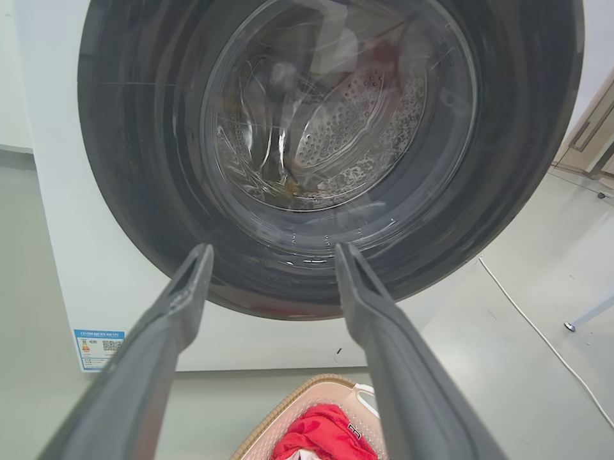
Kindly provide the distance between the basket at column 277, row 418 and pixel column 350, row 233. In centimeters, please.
roughly 28.4 cm
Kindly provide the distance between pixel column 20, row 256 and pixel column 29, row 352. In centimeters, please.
roughly 28.6 cm
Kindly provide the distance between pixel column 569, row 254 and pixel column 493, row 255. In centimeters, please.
roughly 61.2 cm
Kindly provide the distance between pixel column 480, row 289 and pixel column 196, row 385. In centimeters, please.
roughly 106.1 cm
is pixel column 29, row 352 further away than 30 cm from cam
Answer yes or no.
Yes.
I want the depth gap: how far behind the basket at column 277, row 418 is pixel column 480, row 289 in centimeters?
It's 76.2 cm deeper.
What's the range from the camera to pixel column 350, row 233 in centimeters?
Pixel column 350, row 233 sits about 44.2 cm away.
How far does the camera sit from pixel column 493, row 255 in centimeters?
About 144.6 cm from the camera.
